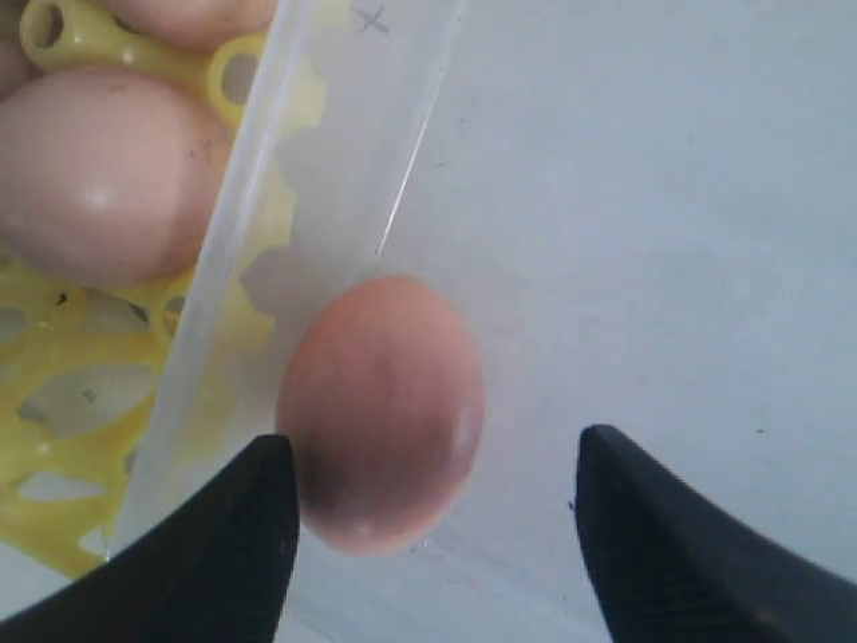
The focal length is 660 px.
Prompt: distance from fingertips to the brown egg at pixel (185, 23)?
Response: ~98mm

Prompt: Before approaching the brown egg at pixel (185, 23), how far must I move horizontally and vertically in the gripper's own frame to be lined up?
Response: left: 47mm, up: 78mm

